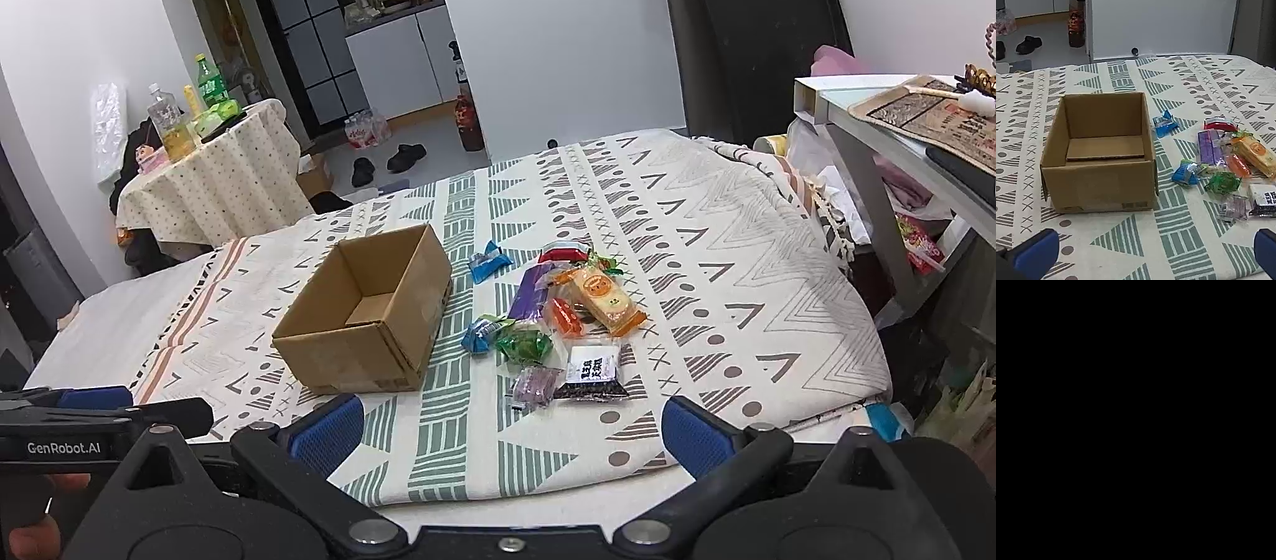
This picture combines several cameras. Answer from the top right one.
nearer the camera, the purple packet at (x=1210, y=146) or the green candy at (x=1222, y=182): green candy
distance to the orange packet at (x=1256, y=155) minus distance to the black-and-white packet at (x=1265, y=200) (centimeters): 6.9
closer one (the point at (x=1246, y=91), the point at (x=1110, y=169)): point at (x=1110, y=169)
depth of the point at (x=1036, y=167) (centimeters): 52.4
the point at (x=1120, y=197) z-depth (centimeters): 41.6
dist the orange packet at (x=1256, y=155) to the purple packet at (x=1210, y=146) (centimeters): 8.6
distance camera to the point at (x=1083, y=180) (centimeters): 39.3
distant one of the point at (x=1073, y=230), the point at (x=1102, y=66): point at (x=1102, y=66)
